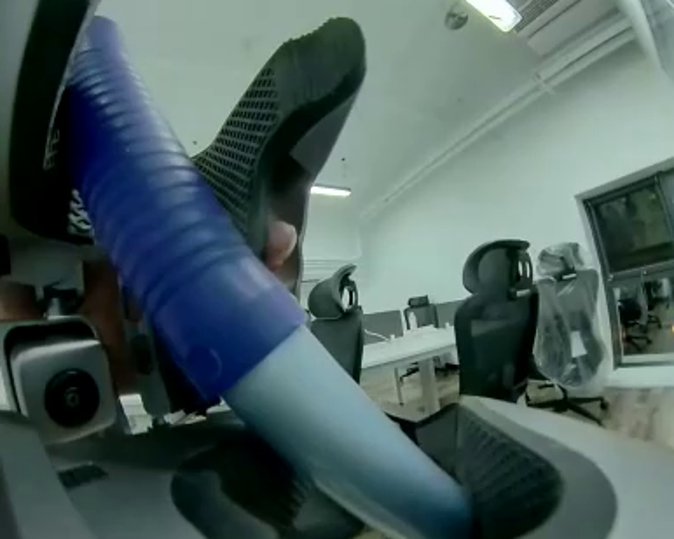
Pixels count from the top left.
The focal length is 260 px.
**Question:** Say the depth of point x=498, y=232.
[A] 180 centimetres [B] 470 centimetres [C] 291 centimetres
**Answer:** C

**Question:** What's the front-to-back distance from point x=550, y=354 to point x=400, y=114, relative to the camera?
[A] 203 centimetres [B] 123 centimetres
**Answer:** A

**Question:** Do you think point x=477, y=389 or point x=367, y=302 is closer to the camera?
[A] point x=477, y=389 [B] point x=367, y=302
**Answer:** A

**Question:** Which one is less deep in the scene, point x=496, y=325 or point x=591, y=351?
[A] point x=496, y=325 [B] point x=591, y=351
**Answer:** A

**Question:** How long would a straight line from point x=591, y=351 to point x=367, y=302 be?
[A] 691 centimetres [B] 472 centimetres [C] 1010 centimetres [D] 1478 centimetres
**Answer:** B

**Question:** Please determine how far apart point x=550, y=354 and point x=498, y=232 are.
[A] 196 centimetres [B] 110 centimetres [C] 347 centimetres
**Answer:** A

